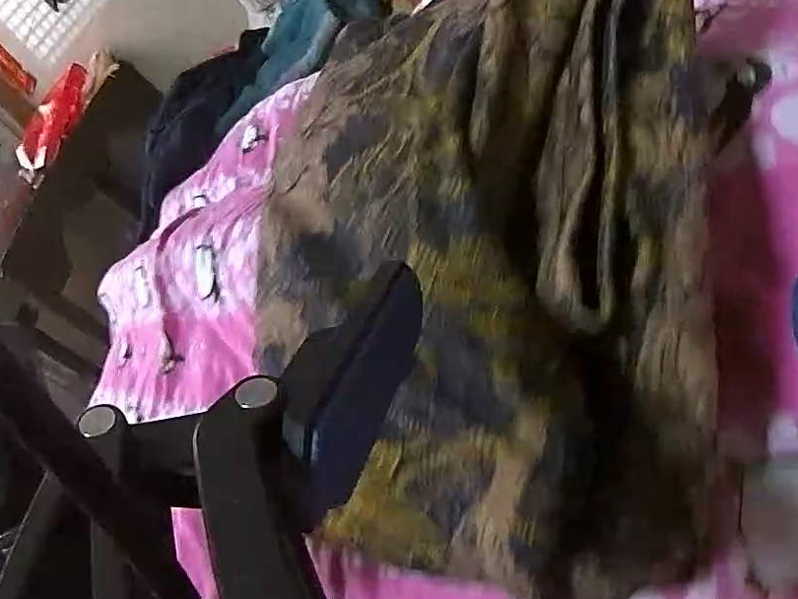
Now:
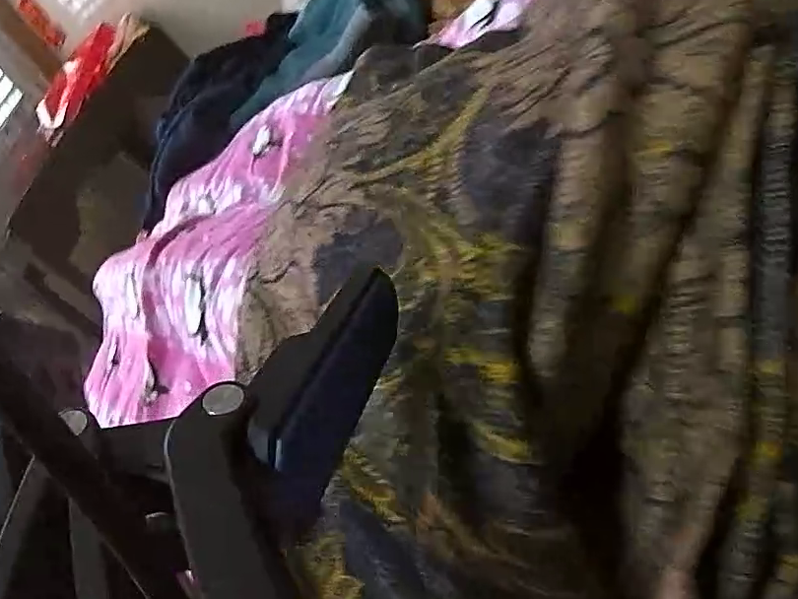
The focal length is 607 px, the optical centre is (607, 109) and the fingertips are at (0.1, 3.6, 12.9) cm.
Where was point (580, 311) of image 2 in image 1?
[498, 112]
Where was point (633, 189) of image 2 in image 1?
[527, 42]
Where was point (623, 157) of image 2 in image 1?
[519, 23]
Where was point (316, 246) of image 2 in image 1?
[323, 149]
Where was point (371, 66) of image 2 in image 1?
[350, 37]
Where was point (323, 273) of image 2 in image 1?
[331, 162]
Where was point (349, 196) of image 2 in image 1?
[346, 111]
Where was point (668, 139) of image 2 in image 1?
[548, 10]
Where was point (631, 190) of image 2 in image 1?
[525, 43]
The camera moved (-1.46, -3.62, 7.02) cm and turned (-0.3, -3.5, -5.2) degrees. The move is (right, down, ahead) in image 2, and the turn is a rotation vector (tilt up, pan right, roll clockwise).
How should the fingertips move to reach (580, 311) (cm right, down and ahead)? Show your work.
Same point in image 1: (498, 112)
Lens distortion: small
Without the rotation = (498, 112) rotated by (0.3, 3.5, 5.2) degrees = (536, 101)
Parallax in y = 101 - 311 = -210 px
Pixels from centre = 101 - 109 = -8 px
Depth = (focal length · move down - pixels from centre · move ahead) / parallax = (607 · (-3.62) - (-8) · 7.02) / (-210) = (-2197.34 - (-56.16)) / (-210) = -2141.18 / (-210) = 10.2 cm
Right of the camera = (x - centre x) · depth / focal length = (580 - 607) · 10.2 / 607 = -0.5 cm
Down from the camera = (y - centre y) · depth / focal length = (311 - 109) · 10.2 / 607 = 3.4 cm
From the fingertips = (right, down, depth) - fingertips = (-0.5, 3.4, 10.2) - (0.1, 3.6, 12.9) = (-0.6, -0.2, -2.7) cm
Is that point where the fingertips would close? maybe
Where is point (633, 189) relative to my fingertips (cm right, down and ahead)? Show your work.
Same point in image 1: (527, 42)
Lens distortion: small
Without the rotation = (527, 42) rotated by (0.3, 3.5, 5.2) degrees = (571, 34)
Parallax in y = 34 - 189 = -155 px
Pixels from centre = 34 - 109 = -75 px
Depth = (focal length · move down - pixels from centre · move ahead) / parallax = (607 · (-3.62) - (-75) · 7.02) / (-155) = (-2197.34 - (-526.5)) / (-155) = -1670.84 / (-155) = 10.8 cm
Right of the camera = (x - centre x) · depth / focal length = (633 - 607) · 10.8 / 607 = 0.5 cm
Down from the camera = (y - centre y) · depth / focal length = (189 - 109) · 10.8 / 607 = 1.4 cm
From the fingertips = (right, down, depth) - fingertips = (0.5, 1.4, 10.8) - (0.1, 3.6, 12.9) = (0.4, -2.2, -2.1) cm
Is that point where the fingertips would close? no
